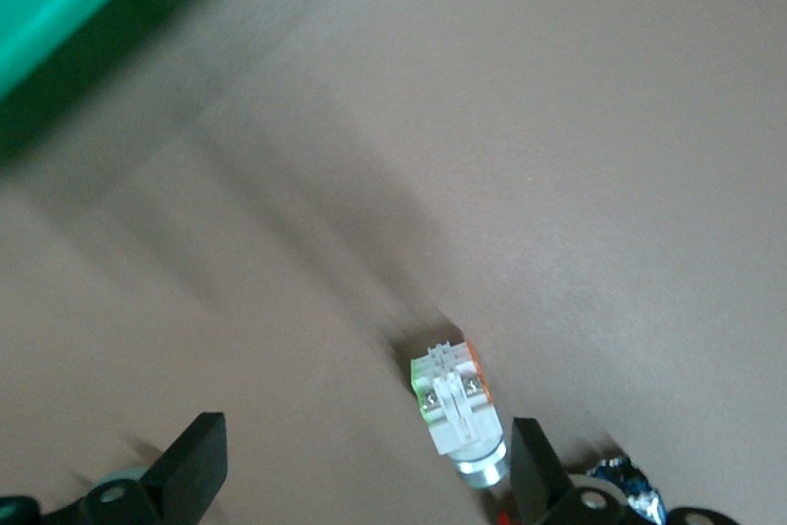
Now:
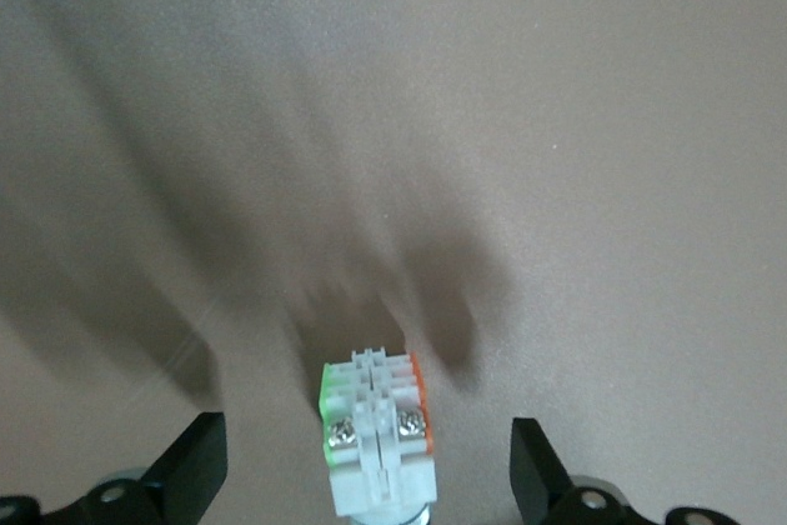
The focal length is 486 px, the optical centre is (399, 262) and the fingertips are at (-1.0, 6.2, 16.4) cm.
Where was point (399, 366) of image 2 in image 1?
[459, 351]
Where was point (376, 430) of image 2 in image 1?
[451, 393]
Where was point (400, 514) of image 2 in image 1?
[483, 448]
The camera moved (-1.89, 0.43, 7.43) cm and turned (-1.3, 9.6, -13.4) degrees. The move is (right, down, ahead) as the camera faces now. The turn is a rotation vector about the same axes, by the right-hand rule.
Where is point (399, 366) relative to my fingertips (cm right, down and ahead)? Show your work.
Match in image 1: (459, 351)
Lens distortion: small
Without the rotation = (459, 351) rotated by (1.3, -9.6, 13.4) degrees = (357, 341)
Parallax in x = 357 − 399 = -42 px
Pixels from centre = 357 − 399 = -42 px
Depth = (focal length × move right − pixels from centre × move ahead) / parallax = (486 × (-1.89) − (-42) × 7.43) / (-42) = (-918.54 − (-312.06)) / (-42) = -606.48 / (-42) = 14.4 cm
Right of the camera = (x − centre x) × depth / focal length = (399 − 399) × 14.4 / 486 = 0.0 cm
Down from the camera = (y − centre y) × depth / focal length = (366 − 262) × 14.4 / 486 = 3.1 cm
From the fingertips = (right, down, depth) − fingertips = (0.0, 3.1, 14.4) − (-1.0, 6.2, 16.4) = (1.0, -3.1, -2.0) cm
Between the fingers? no
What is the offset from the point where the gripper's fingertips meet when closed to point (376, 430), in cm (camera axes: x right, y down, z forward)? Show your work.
Match in image 1: (451, 393)
Lens distortion: small
Without the rotation = (451, 393) rotated by (1.3, -9.6, 13.4) degrees = (340, 380)
Parallax in y = 380 − 430 = -50 px
Pixels from centre = 380 − 262 = 118 px
Depth = (focal length × move down − pixels from centre × move ahead) / parallax = (486 × 0.43 − 118 × 7.43) / (-50) = (208.98 − 876.74) / (-50) = -667.76 / (-50) = 13.4 cm
Right of the camera = (x − centre x) × depth / focal length = (376 − 399) × 13.4 / 486 = -0.6 cm
Down from the camera = (y − centre y) × depth / focal length = (430 − 262) × 13.4 / 486 = 4.6 cm
From the fingertips = (right, down, depth) − fingertips = (-0.6, 4.6, 13.4) − (-1.0, 6.2, 16.4) = (0.4, -1.6, -3.0) cm
Between the fingers? no
